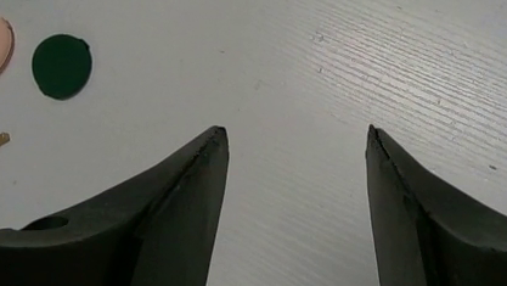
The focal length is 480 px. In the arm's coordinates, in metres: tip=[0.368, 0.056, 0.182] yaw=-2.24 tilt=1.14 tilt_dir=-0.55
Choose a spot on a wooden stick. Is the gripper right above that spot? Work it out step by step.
Wooden stick: at (4, 138)
Where the gripper would land: (374, 171)
Error right in the image ≈ -0.304 m
Error up in the image ≈ 0.028 m
Image right, in the arm's axes = (cos(yaw), sin(yaw)) = (cos(-2.24), sin(-2.24)) = (-0.620, -0.784)
Image up, in the arm's axes = (-sin(yaw), cos(yaw)) = (0.784, -0.620)
Move = error right × image right + error up × image up = -0.304 × (-0.620, -0.784) + 0.028 × (0.784, -0.620) = (0.210, 0.221) m
Target = tip + move = (0.368, 0.056) + (0.210, 0.221) = (0.578, 0.277) m
Distance to move = √(0.210² + 0.221²) = 0.305 m
Lined up (within 0.02 m)? 0.305 ≥ 0.02, so no
